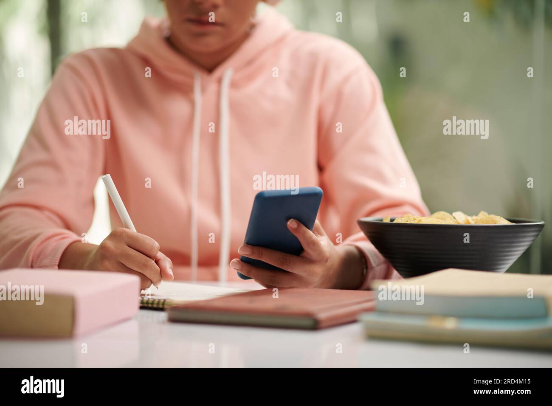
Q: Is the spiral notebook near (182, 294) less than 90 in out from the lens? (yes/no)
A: yes
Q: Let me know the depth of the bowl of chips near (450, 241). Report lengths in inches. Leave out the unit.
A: 38.2
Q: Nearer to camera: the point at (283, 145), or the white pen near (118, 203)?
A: white pen near (118, 203)
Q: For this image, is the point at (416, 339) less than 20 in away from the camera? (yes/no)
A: no
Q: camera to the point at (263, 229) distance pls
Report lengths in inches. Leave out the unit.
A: 37.6
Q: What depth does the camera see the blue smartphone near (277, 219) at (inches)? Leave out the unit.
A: 37.5
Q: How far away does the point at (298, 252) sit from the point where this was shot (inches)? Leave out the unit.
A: 40.8
